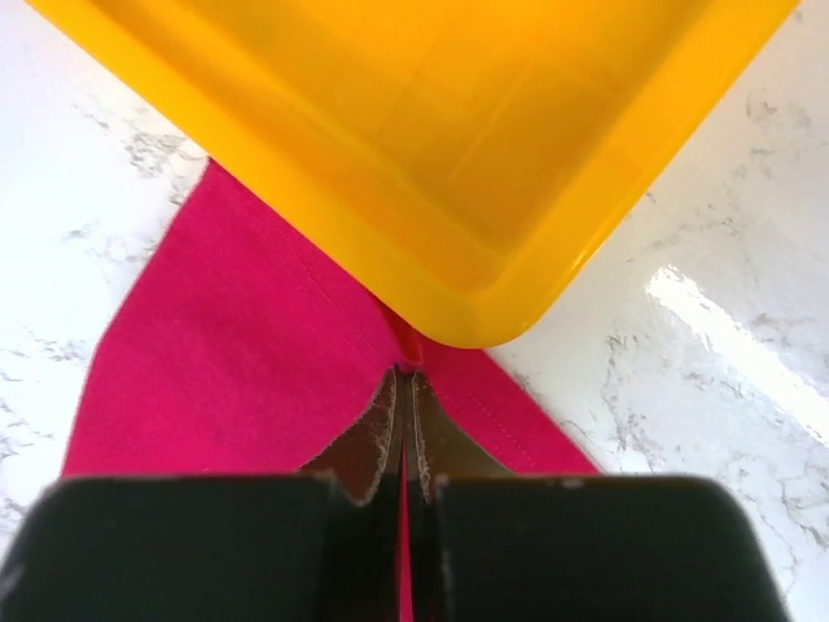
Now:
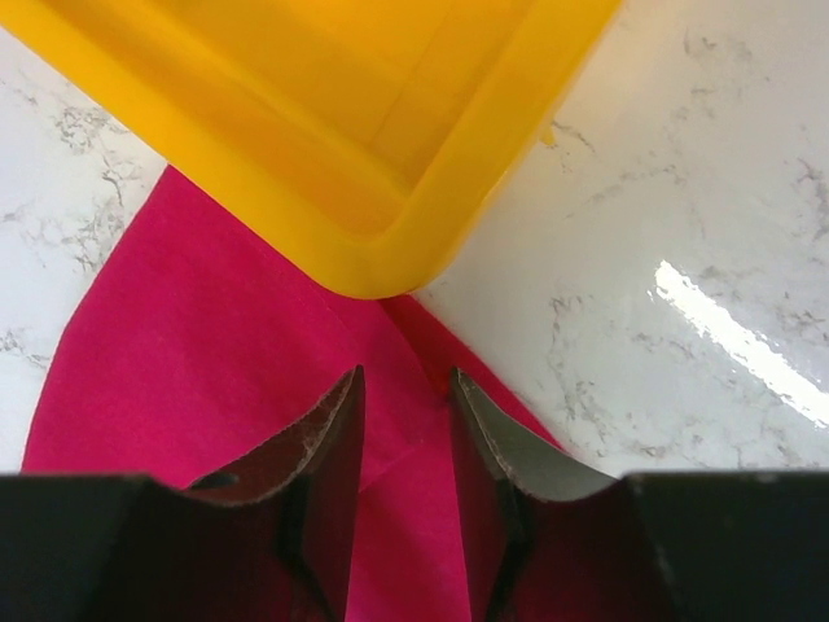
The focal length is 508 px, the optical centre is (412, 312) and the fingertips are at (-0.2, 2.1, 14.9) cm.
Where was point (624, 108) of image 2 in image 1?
[686, 163]
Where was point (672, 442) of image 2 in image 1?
[719, 474]
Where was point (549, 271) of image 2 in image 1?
[607, 311]
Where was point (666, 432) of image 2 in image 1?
[713, 465]
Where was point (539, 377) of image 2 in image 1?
[592, 409]
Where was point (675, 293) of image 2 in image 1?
[727, 337]
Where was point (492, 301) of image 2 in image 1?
[550, 336]
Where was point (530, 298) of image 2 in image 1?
[586, 335]
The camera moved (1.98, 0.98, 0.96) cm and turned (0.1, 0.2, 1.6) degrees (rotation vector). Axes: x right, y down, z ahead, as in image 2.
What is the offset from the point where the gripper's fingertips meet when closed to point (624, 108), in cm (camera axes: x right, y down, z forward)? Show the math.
In image 1: (686, 163)
Lens distortion: small
Corrected for the turn = (686, 163) rotated by (-0.1, -0.2, -1.6) degrees = (679, 157)
Parallax in x = 679 − 624 = 55 px
Pixels from centre = 679 − 412 = 267 px
Depth = (focal length × move right − pixels from centre × move ahead) / parallax = (508 × 1.98 − 267 × 0.96) / 55 = (1005.84 − 256.32) / 55 = 749.52 / 55 = 13.6 cm
Right of the camera = (x − centre x) × depth / focal length = (624 − 412) × 13.6 / 508 = 5.7 cm
Down from the camera = (y − centre y) × depth / focal length = (108 − 312) × 13.6 / 508 = -5.5 cm
Offset = (right, down, depth) − fingertips = (5.7, -5.5, 13.6) − (-0.2, 2.1, 14.9) = (5.9, -7.6, -1.3) cm
Between the fingers? no
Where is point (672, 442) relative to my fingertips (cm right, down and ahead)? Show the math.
In image 1: (719, 474)
Lens distortion: small
Corrected for the turn = (719, 474) rotated by (-0.1, -0.2, -1.6) degrees = (721, 466)
Parallax in x = 721 − 672 = 49 px
Pixels from centre = 721 − 412 = 309 px
Depth = (focal length × move right − pixels from centre × move ahead) / parallax = (508 × 1.98 − 309 × 0.96) / 49 = (1005.84 − 296.64) / 49 = 709.2 / 49 = 14.5 cm
Right of the camera = (x − centre x) × depth / focal length = (672 − 412) × 14.5 / 508 = 7.4 cm
Down from the camera = (y − centre y) × depth / focal length = (442 − 312) × 14.5 / 508 = 3.7 cm
Offset = (right, down, depth) − fingertips = (7.4, 3.7, 14.5) − (-0.2, 2.1, 14.9) = (7.6, 1.6, -0.4) cm
Between the fingers? no
